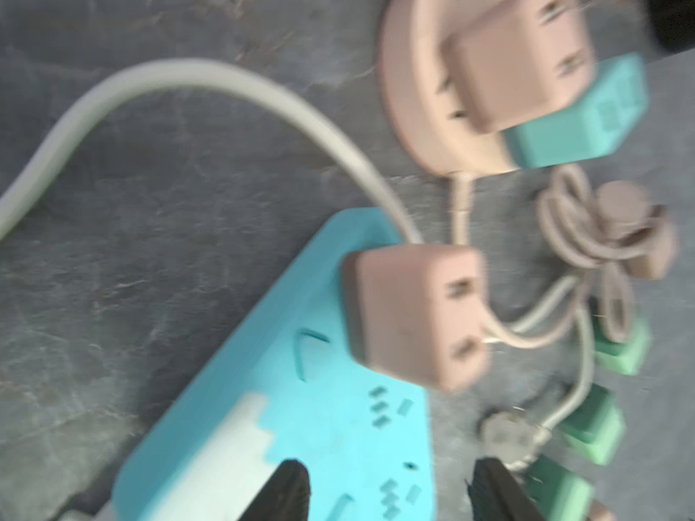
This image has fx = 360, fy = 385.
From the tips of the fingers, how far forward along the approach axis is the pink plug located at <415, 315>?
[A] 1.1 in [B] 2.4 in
A
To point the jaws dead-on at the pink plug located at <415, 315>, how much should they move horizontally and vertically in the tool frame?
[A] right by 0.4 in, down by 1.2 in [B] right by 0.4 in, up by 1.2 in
B
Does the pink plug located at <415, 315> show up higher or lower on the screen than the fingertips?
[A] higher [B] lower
A
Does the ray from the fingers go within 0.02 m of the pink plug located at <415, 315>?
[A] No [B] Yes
A
